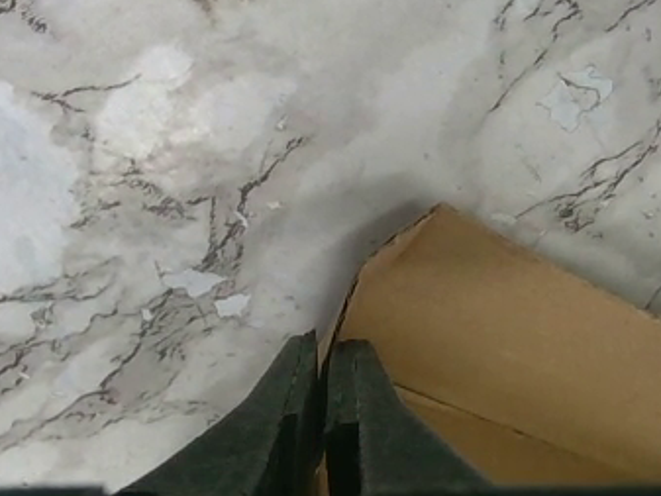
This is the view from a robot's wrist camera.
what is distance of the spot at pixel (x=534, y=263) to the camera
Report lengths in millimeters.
168 millimeters
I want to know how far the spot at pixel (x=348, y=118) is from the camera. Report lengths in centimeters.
16.3 centimeters
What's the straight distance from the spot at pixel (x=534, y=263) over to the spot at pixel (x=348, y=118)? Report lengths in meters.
0.051 meters
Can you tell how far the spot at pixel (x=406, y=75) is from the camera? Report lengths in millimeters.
159 millimeters
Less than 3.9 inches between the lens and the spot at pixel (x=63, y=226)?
Nope
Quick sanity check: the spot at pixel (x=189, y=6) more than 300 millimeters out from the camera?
Nope
